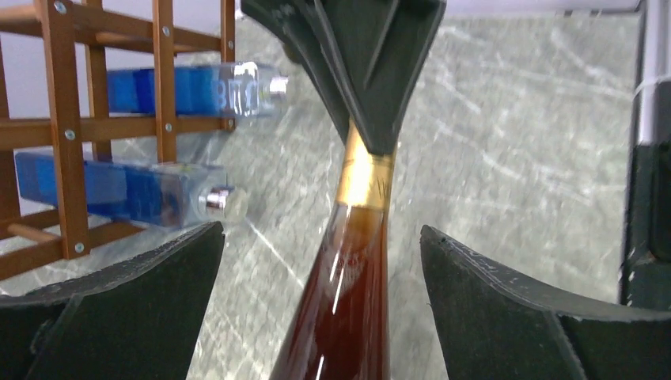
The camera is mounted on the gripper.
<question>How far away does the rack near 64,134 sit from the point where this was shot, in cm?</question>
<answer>29.3</answer>
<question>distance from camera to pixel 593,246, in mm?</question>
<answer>274</answer>
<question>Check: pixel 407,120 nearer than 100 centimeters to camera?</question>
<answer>yes</answer>
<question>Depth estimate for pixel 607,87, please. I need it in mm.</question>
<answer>359</answer>
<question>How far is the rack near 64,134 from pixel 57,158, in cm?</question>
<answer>2.2</answer>
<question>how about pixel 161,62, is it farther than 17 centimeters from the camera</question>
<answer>yes</answer>
